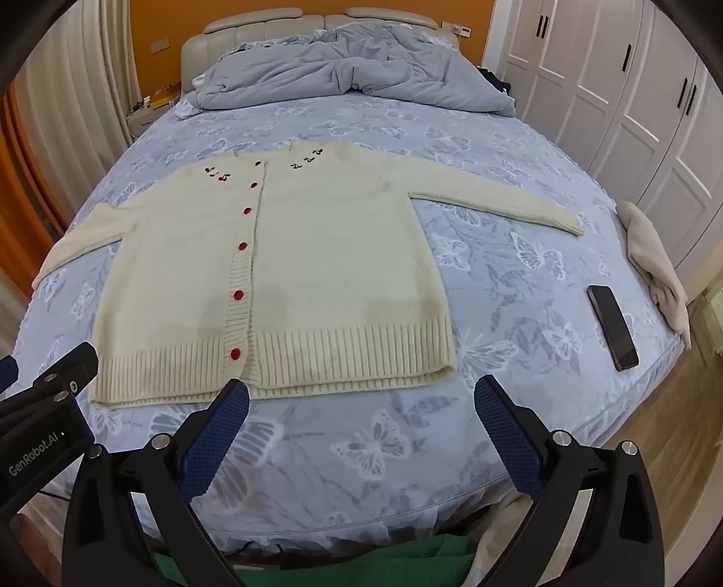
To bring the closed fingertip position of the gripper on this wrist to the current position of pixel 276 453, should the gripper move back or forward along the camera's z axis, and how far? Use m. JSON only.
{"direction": "forward", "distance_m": 0.101}

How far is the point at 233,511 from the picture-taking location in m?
0.192

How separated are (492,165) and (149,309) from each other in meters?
0.768

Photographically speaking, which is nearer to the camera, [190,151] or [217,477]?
[217,477]

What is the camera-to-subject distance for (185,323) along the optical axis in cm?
28.7

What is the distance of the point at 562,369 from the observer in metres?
0.293

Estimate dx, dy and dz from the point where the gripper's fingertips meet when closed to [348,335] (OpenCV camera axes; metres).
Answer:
(-0.016, -0.003, 0.169)

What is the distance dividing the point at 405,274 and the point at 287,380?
0.194m

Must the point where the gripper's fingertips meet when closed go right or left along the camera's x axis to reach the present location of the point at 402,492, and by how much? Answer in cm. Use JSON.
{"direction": "right", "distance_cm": 3.6}

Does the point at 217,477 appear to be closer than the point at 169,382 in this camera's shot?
Yes

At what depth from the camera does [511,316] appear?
13.18 inches

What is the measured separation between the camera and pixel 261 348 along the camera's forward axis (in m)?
0.278

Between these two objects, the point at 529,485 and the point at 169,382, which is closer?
the point at 529,485

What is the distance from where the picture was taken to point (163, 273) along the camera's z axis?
0.333 m

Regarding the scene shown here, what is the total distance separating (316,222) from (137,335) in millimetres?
303

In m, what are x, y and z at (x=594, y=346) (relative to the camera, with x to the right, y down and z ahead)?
(0.355, 0.065, 0.315)

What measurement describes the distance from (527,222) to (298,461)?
540 millimetres

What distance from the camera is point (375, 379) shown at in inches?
10.88

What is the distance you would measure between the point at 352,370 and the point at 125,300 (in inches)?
13.63

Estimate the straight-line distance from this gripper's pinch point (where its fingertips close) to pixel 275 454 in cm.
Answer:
16.9

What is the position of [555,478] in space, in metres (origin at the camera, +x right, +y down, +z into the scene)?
(0.049, 0.044, 0.048)

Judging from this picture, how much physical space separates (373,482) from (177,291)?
1.074 ft

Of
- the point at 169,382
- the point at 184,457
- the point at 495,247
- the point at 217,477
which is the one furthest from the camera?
the point at 495,247

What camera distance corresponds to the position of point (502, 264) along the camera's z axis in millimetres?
387

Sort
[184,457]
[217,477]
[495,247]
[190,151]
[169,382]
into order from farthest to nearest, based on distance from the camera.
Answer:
[190,151] > [495,247] > [169,382] > [217,477] > [184,457]

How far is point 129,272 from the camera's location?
0.331 m

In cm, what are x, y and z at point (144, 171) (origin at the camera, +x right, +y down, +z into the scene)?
(-58.4, -35.5, 51.5)
